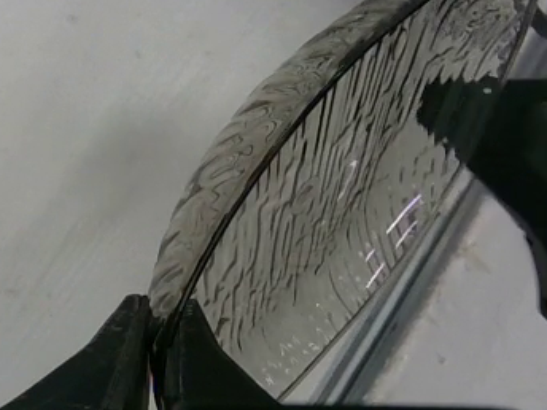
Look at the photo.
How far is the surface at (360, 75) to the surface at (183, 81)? Roughly 19.3 cm in a straight line.
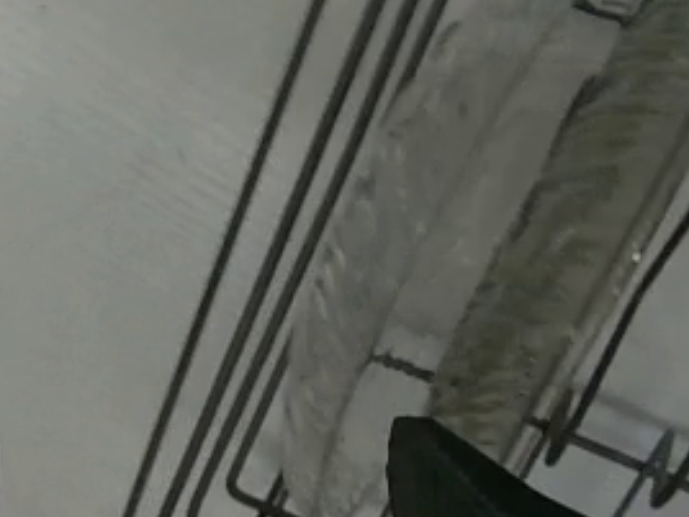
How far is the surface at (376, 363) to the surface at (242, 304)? Roughly 4.5 cm in a straight line.
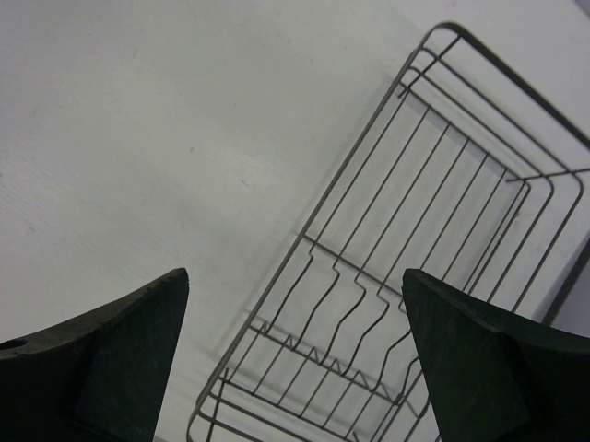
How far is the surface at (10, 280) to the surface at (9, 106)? Roughly 16.1 cm in a straight line.
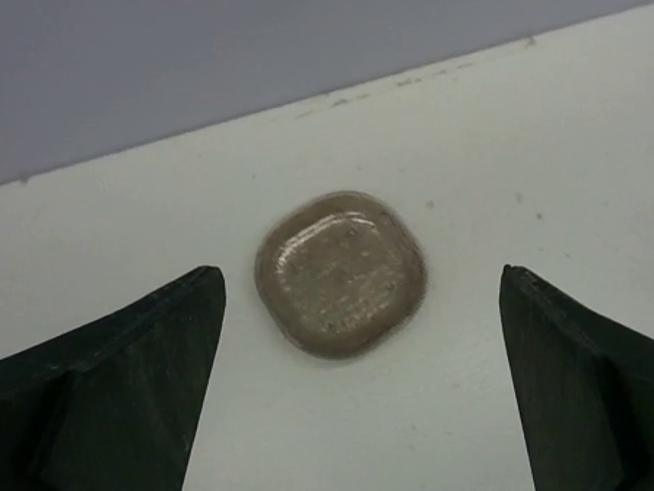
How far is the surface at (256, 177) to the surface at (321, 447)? Roughly 26.0 cm in a straight line.
